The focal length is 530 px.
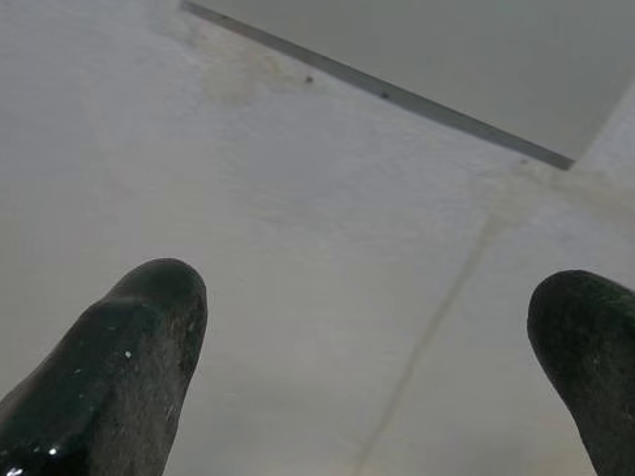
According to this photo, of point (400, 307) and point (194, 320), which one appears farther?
point (400, 307)

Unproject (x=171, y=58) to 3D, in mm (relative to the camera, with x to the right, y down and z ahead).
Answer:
(-88, -108, 345)

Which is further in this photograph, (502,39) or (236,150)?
(236,150)

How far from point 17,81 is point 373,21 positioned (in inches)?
8.67

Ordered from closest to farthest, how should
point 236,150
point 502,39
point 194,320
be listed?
1. point 194,320
2. point 502,39
3. point 236,150

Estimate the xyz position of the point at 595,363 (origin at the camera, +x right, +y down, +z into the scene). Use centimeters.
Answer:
(4.1, 1.9, 8.3)

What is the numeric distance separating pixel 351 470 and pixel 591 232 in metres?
0.320

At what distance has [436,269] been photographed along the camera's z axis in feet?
1.380

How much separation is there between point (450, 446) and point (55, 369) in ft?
1.713

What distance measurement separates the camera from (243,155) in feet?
1.238

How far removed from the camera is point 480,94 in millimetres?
347

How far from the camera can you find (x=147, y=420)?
2.97 inches

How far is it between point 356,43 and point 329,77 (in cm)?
2.6

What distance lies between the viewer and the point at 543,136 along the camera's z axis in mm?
361

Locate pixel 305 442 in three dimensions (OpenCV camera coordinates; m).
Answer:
(-0.011, 0.192, 0.530)

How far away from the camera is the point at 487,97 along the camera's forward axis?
13.70 inches

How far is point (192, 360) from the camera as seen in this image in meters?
0.098

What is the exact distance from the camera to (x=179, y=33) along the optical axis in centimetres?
33.7

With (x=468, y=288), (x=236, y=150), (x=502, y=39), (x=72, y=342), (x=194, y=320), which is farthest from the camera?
(x=468, y=288)

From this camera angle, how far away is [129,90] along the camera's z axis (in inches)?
14.05

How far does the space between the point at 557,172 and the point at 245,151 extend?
0.683 ft

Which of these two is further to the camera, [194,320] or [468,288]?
[468,288]
